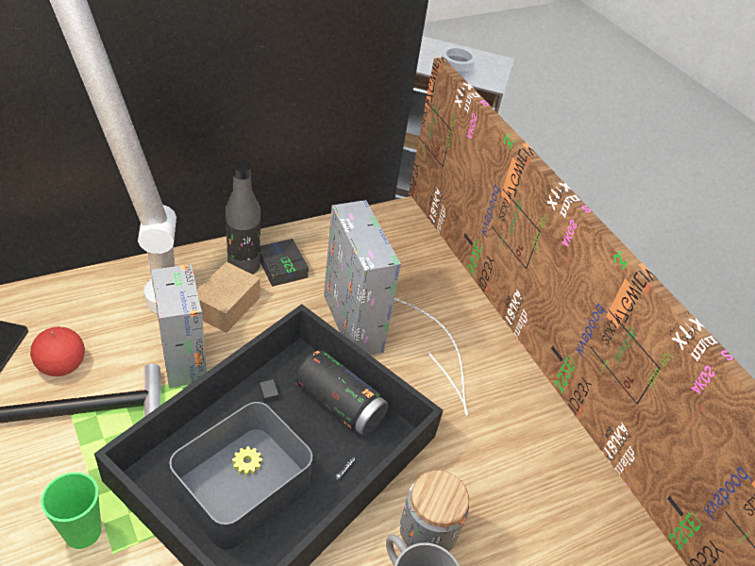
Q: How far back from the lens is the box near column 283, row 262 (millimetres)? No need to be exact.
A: 1366 millimeters
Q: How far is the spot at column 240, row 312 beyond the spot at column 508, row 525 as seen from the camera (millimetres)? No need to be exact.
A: 204 millimeters
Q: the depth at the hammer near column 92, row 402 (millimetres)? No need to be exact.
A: 1116 millimeters
